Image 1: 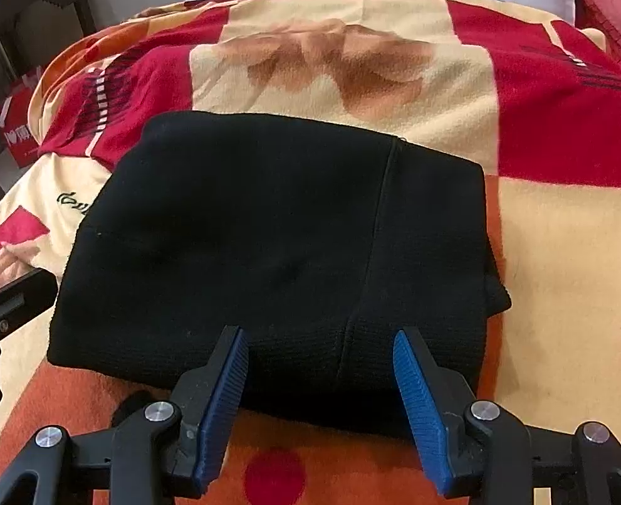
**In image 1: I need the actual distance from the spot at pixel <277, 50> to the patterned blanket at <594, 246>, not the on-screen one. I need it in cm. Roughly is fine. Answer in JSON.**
{"answer_cm": 27}

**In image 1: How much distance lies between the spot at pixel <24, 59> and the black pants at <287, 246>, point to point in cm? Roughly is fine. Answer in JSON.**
{"answer_cm": 240}

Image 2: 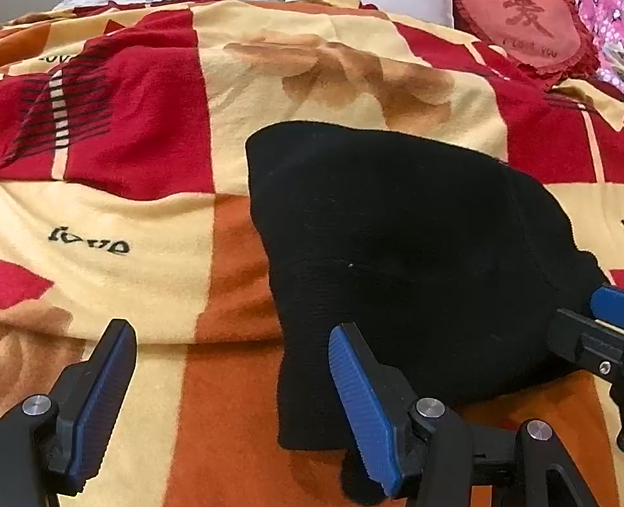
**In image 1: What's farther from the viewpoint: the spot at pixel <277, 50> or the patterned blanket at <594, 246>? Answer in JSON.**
{"answer": "spot at pixel <277, 50>"}

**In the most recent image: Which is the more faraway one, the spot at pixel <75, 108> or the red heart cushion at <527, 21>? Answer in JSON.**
{"answer": "red heart cushion at <527, 21>"}

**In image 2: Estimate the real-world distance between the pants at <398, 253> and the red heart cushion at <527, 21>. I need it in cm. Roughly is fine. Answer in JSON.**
{"answer_cm": 89}

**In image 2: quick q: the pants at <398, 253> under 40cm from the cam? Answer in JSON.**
{"answer": true}

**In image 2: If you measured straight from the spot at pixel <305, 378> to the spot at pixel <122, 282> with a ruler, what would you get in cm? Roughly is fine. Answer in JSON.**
{"answer_cm": 13}

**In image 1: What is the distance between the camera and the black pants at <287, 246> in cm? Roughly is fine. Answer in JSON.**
{"answer_cm": 18}

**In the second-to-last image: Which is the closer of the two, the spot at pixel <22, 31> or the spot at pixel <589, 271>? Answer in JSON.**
{"answer": "spot at pixel <589, 271>"}

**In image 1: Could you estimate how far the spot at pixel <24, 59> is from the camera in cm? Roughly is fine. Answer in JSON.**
{"answer_cm": 156}

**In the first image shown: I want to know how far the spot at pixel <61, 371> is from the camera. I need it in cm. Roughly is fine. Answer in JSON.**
{"answer_cm": 20}

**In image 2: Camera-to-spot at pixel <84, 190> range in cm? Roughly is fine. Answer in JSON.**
{"answer_cm": 25}

